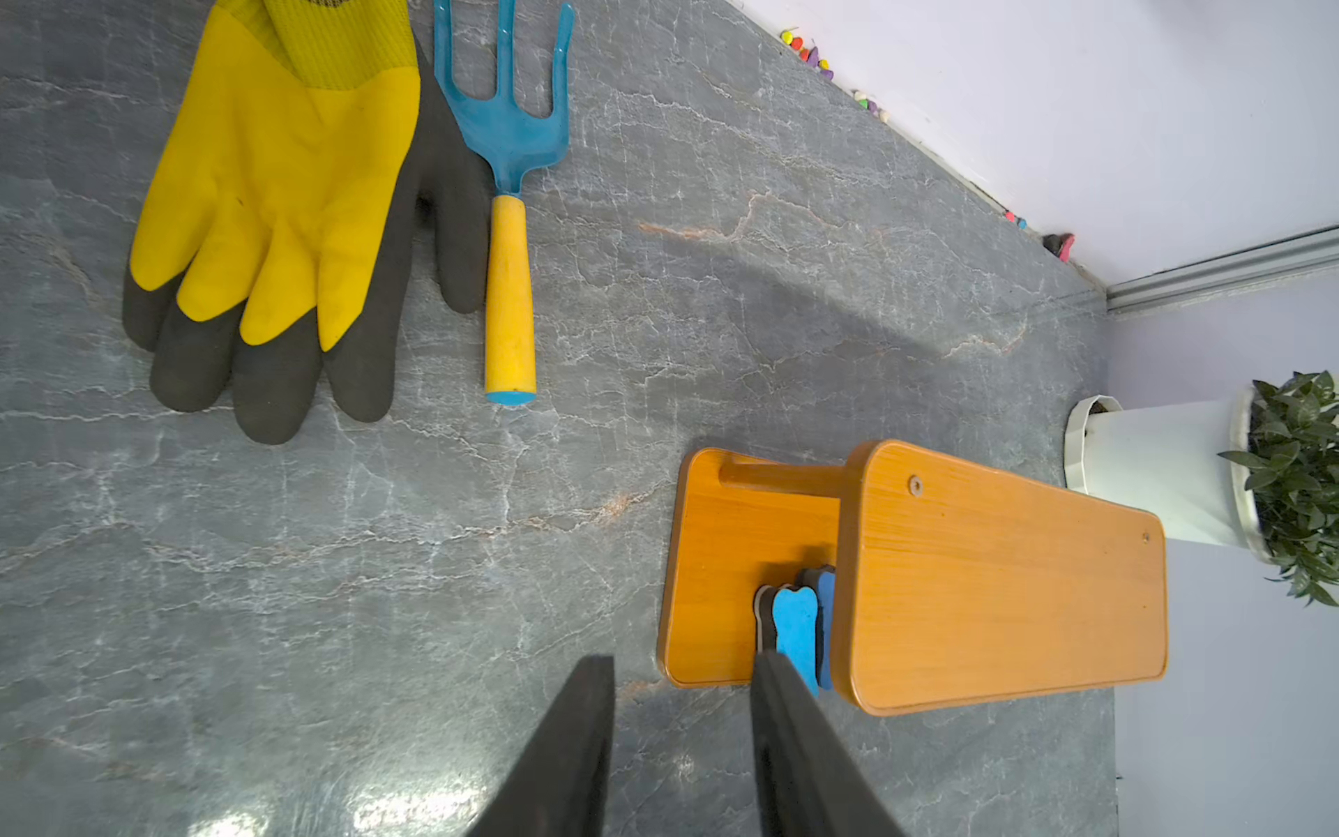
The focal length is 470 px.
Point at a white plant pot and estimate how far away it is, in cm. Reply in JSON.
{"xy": [1141, 457], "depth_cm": 49.8}
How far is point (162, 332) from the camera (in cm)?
17.5
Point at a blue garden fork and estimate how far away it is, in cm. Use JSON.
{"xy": [523, 144], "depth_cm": 26.0}
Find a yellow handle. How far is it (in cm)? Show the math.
Location: (509, 315)
Opposite edges: (501, 195), (511, 405)
Span in pixels = sqrt((511 - 501)**2 + (405 - 195)**2) = 210 px
Actual span ~ 10.3 cm
Distance = focal length * actual span / span in pixels = 470 * 10.3 / 210 = 23.1 cm
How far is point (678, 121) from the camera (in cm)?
32.4
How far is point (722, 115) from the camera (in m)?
0.343
